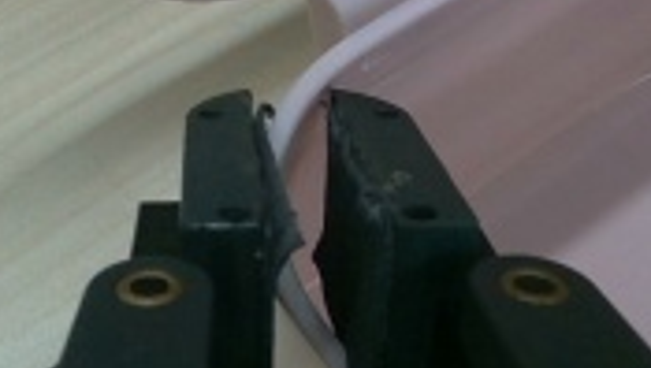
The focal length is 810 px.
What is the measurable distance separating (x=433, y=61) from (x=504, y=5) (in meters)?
0.013

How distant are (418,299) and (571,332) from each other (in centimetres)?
1.5

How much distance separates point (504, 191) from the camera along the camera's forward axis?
240mm

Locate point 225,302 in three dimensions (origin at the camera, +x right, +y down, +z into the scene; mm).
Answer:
(-10, 11, 77)

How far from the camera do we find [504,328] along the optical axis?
67mm

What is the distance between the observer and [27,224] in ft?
0.725

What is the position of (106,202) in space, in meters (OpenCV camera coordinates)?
(-0.063, 0.005, 0.226)

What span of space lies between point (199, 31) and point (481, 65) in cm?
12.0

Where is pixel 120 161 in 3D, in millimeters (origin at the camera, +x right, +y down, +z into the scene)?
(-60, -7, 231)

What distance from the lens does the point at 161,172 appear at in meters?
0.230

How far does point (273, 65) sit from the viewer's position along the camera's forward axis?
0.247m

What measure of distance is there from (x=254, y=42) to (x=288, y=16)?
0.014m

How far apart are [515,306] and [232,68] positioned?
18.7 centimetres

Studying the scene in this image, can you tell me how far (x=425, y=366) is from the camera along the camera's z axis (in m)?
0.080

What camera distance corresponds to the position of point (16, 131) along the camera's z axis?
231 millimetres

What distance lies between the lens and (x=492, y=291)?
0.072 m

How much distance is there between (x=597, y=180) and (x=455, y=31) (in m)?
0.140

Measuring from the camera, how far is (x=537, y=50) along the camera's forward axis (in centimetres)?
17.2

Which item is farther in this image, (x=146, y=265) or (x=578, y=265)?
(x=578, y=265)
